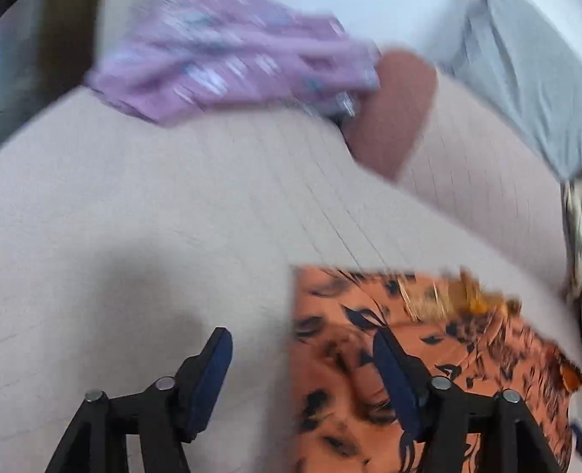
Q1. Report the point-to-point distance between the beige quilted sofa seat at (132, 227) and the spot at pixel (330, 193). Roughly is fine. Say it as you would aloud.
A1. twenty-two centimetres

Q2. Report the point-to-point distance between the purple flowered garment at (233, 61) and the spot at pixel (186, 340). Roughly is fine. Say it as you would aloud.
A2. thirty-five centimetres

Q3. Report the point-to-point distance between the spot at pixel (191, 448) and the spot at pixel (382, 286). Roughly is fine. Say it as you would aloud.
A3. twenty centimetres

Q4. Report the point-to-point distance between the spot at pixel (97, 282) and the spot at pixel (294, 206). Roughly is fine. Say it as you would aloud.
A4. twenty centimetres

